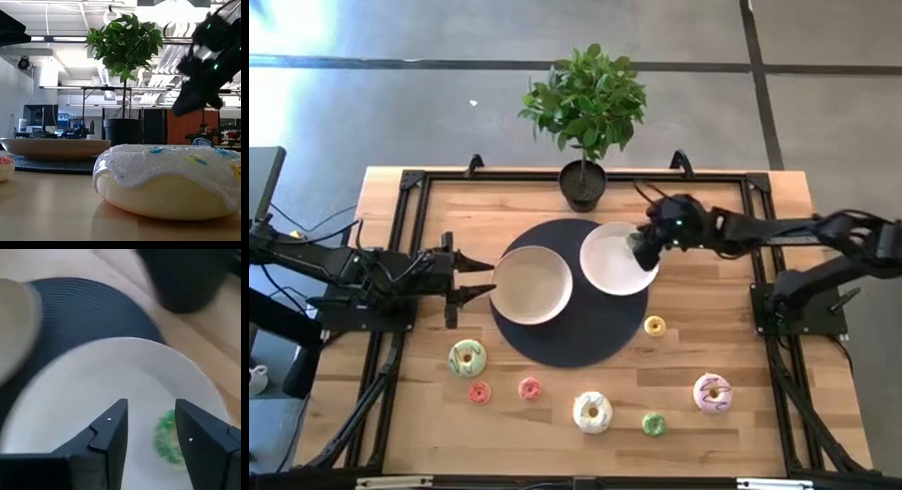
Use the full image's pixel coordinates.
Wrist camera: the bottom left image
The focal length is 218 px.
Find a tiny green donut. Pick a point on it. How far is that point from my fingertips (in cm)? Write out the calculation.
Where the fingertips would meet: pixel (154, 407), depth ~ 10.9 cm
Tiny green donut: pixel (167, 436), depth ~ 17.5 cm
Ahead = object depth - fingertip depth = 17.5 - 10.9 = 6.6 cm
Right of the fingertips ~ 1.7 cm
Down from the fingertips ~ 3.5 cm
Straight-line distance = sqrt(ahead**2 + right**2 + down**2) = sqrt(6.6**2 + 1.7**2 + 3.5**2) = 7.7 cm
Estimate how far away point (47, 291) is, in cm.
31.8
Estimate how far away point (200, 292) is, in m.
0.220
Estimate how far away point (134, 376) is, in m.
0.222
